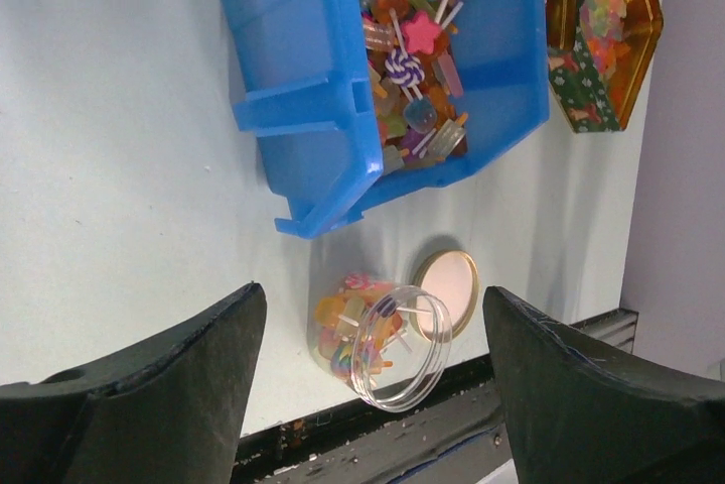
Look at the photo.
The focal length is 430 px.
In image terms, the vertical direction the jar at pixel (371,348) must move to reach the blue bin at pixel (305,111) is up.
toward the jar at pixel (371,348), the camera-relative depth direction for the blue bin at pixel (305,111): farther
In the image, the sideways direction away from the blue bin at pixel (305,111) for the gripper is right.
